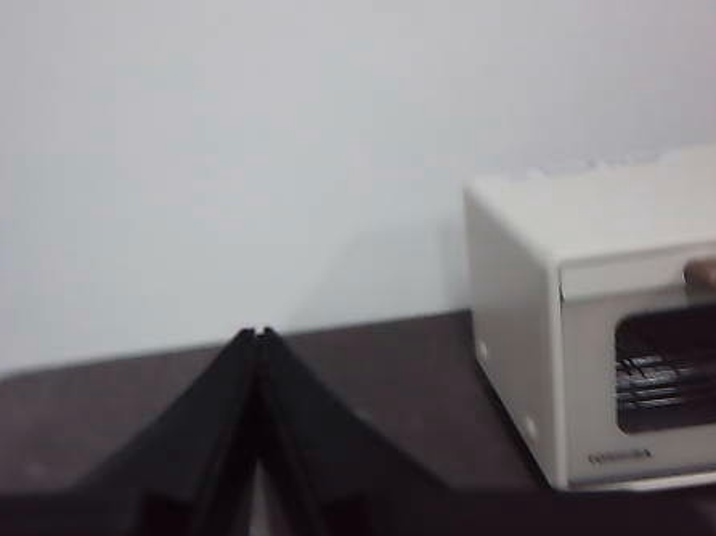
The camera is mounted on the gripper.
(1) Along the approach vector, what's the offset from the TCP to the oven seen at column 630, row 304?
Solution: Something like 0.301 metres.
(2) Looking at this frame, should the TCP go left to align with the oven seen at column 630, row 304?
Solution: No.
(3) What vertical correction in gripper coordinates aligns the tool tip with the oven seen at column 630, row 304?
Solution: You'd move 0.146 metres down.
